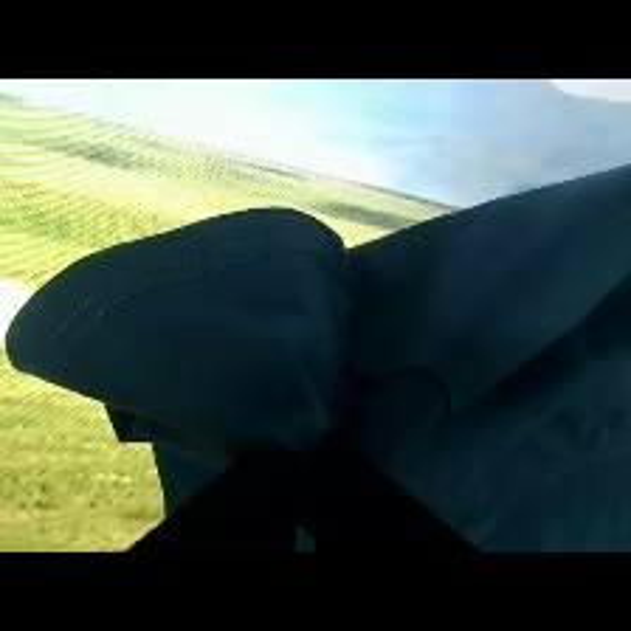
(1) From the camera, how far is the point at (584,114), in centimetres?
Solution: 27.6cm.
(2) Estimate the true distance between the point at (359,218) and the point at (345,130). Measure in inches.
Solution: 1.3in.
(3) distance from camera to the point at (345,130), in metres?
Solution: 0.255m.
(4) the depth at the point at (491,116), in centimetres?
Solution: 26.7cm.
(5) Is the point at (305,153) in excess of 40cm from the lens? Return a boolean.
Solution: False
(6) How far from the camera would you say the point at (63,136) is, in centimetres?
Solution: 23.2cm.
